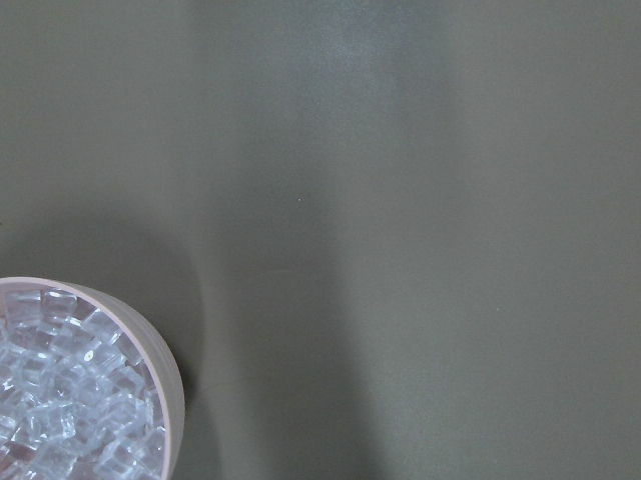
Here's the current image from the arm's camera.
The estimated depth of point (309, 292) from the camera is 37.5 cm.
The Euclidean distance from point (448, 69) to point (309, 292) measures 20.7 cm.
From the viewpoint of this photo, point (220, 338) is 38.4 cm away.
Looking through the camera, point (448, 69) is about 36.2 cm away.
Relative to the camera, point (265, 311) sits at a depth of 38.0 cm.
